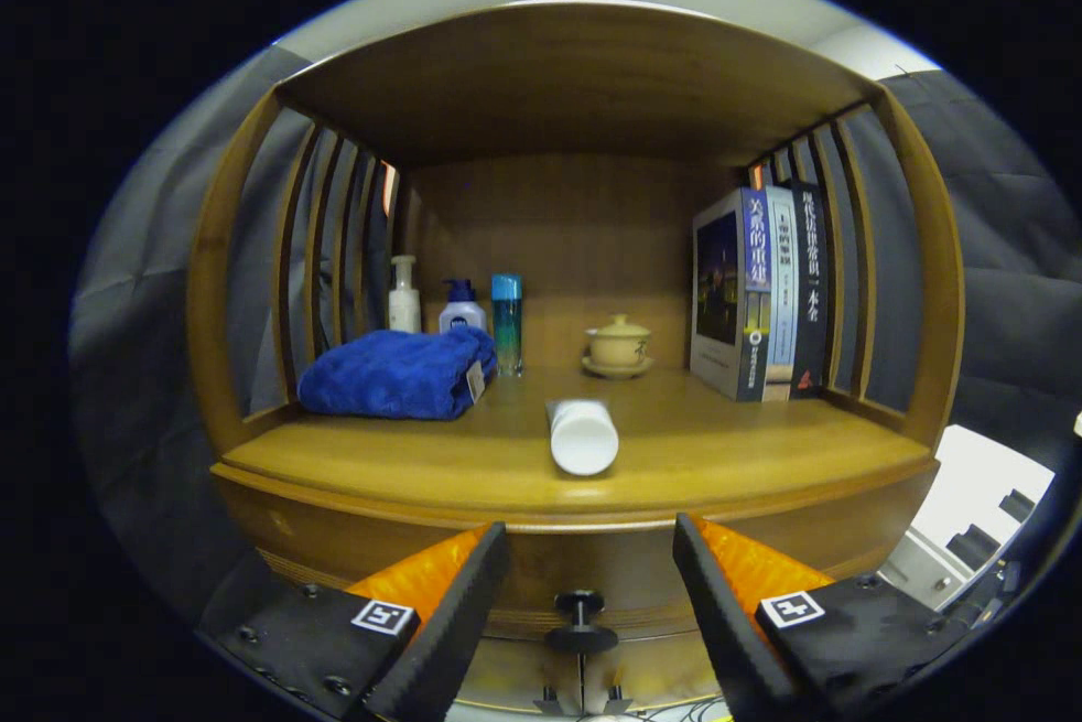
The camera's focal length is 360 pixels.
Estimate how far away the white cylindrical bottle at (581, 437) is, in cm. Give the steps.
Actual span ≈ 3.7 cm
Edge pixels: (550, 440), (617, 435)
Span in the image = √((617 - 550)² + (440 - 435)²) = 67 px
Depth = focal length × actual span / span in the image = 360 × 3.7 / 67 = 19.9 cm
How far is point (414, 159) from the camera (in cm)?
40.6
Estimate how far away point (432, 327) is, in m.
0.513
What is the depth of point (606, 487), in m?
0.192
